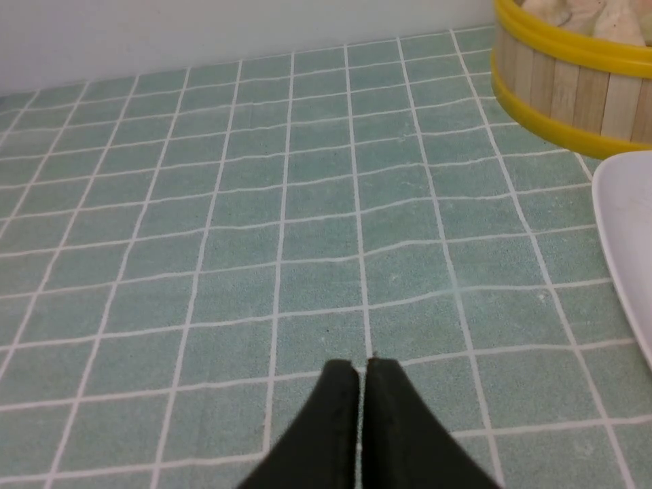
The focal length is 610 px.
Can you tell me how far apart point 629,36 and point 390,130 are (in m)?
0.167

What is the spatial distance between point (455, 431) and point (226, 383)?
0.111 meters

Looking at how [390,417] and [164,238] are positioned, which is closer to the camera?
[390,417]

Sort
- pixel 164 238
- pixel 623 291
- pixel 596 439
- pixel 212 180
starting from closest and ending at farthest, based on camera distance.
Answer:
1. pixel 596 439
2. pixel 623 291
3. pixel 164 238
4. pixel 212 180

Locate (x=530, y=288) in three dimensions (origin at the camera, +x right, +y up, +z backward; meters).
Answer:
(0.105, -0.023, -0.313)

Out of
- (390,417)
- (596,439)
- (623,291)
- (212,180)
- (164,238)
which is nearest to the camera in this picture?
(390,417)

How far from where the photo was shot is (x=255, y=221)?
15.47 inches

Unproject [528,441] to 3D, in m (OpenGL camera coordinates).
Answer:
(0.083, -0.081, -0.250)

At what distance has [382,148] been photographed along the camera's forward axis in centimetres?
43.5

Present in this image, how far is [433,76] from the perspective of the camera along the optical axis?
50.6 cm

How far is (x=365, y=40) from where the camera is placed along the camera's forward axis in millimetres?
575

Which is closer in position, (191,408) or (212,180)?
(191,408)

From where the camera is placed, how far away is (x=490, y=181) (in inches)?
15.25

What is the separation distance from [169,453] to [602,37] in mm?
357

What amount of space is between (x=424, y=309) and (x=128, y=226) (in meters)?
0.207

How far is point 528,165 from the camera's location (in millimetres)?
393

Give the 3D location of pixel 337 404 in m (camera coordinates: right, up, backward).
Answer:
(0.002, -0.025, -0.094)

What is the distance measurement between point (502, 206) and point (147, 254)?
0.219m

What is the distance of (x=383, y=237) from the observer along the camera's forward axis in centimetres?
36.1

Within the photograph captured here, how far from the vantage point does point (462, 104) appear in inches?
18.27

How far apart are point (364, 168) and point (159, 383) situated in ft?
0.649

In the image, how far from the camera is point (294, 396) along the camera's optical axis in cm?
28.6
